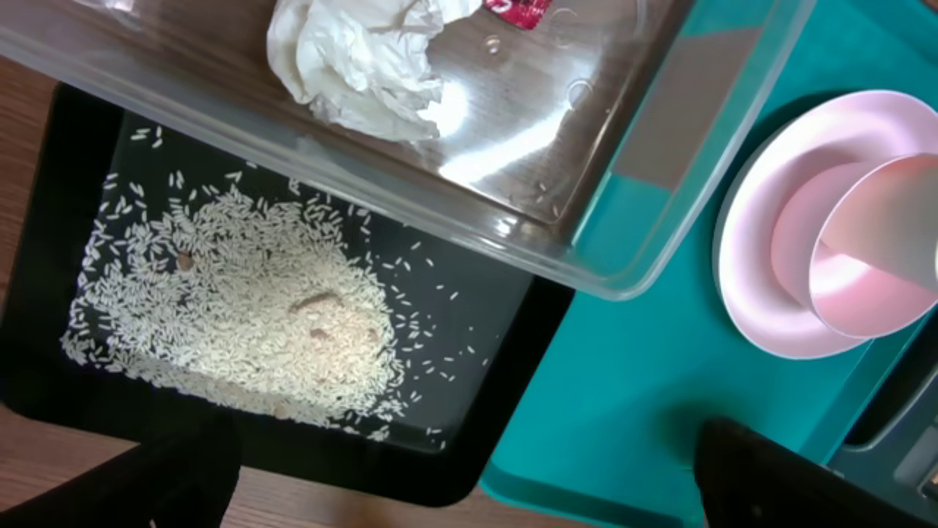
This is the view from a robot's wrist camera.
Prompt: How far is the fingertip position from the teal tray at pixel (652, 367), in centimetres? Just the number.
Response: 29.3

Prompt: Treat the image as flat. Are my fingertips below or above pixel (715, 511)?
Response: Above.

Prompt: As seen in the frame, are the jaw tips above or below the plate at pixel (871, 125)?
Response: Below.

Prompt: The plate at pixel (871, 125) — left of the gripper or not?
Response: No.

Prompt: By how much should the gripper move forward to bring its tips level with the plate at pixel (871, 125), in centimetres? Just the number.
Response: 24.5

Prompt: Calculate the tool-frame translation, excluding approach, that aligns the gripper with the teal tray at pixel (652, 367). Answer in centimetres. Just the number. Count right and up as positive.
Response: (13.5, -15.0)

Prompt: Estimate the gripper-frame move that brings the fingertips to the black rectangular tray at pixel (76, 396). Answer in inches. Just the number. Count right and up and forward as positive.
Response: (-9.1, -4.7, 5.6)

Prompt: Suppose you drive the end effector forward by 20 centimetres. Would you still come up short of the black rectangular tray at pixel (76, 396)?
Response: No.

